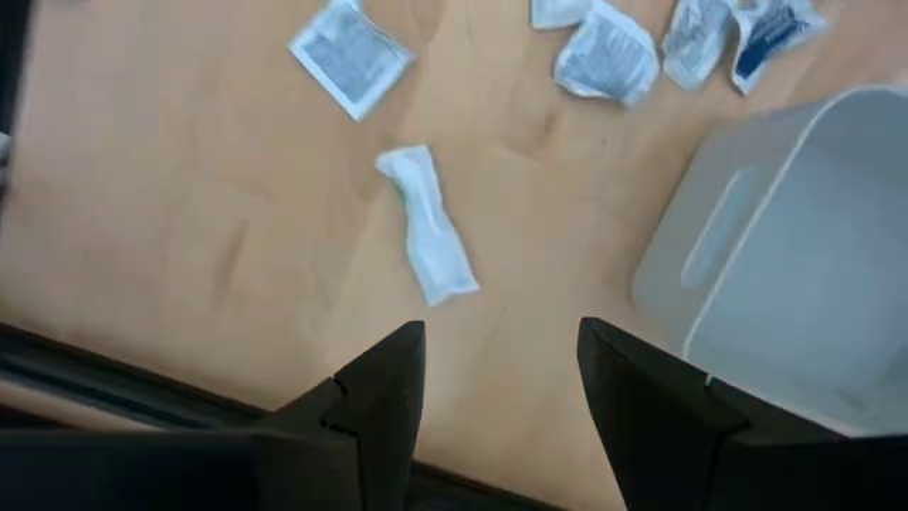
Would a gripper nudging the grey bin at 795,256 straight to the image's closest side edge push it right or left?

Right

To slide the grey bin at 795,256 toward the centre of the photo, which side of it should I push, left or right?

Right

